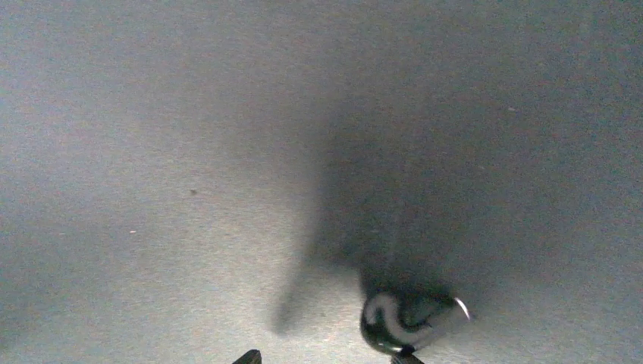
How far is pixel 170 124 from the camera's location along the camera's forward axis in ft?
0.370

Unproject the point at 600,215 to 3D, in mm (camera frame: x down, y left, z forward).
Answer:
(9, -78, 89)

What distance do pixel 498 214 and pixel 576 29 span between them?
51mm

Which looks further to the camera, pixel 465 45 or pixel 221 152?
pixel 221 152

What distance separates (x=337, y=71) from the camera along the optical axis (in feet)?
0.317

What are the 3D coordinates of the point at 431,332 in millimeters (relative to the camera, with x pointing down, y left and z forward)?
(49, -37, 106)

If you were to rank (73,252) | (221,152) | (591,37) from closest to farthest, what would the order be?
(591,37) < (221,152) < (73,252)

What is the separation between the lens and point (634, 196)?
0.284 feet

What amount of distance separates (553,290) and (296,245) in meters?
0.079

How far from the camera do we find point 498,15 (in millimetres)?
85

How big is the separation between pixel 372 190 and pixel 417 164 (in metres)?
0.016

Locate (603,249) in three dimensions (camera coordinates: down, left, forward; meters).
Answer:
(0.019, -0.080, 0.091)

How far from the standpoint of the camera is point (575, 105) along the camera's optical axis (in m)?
0.085

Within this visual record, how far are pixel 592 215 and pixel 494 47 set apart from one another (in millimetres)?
54

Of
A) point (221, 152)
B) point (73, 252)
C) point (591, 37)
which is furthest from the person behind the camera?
point (73, 252)

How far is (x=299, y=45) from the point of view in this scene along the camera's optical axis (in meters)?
0.098

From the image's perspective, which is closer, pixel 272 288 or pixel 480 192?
pixel 480 192

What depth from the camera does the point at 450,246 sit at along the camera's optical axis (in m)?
0.100

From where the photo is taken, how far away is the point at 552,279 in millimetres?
96

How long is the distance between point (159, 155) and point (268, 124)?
43 millimetres

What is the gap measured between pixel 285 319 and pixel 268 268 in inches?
0.80

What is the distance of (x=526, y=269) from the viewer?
0.317 feet
